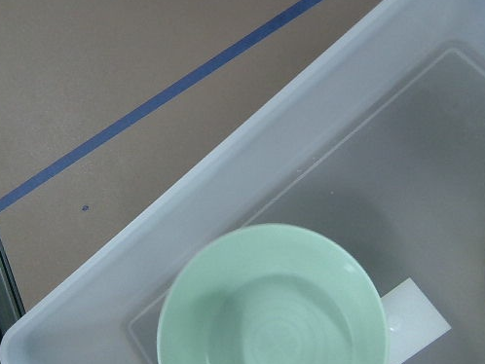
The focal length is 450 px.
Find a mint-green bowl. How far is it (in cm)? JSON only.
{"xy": [273, 314], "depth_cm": 26.7}
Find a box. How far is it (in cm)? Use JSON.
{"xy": [229, 177], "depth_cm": 25.2}
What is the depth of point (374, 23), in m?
0.218
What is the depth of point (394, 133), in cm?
28.7
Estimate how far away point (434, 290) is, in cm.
26.4
